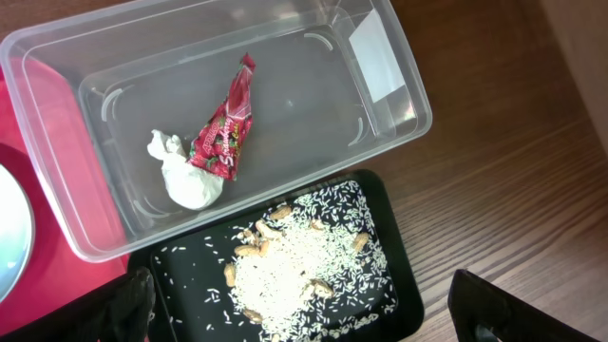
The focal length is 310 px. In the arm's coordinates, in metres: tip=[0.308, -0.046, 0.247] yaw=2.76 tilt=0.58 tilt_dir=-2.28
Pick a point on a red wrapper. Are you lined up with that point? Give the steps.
Red wrapper: pixel (226, 134)
Where the gripper would land: (255, 227)
Error right in the picture ≈ -0.034 m
Error up in the picture ≈ 0.095 m
Picture right, in the arm's axes = (cos(yaw), sin(yaw)) = (cos(2.76), sin(2.76)) = (-0.928, 0.372)
Picture up, in the arm's axes = (-sin(yaw), cos(yaw)) = (-0.372, -0.928)
Move = error right * picture right + error up * picture up = -0.034 * (-0.928, 0.372) + 0.095 * (-0.372, -0.928) = (-0.004, -0.101) m
Target = tip + move = (0.308, -0.046) + (-0.004, -0.101) = (0.304, -0.147) m
Length of the move = sqrt((-0.004)^2 + (-0.101)^2) = 0.101 m
Lined up (within 0.02 m)? 0.101 >= 0.02, so no
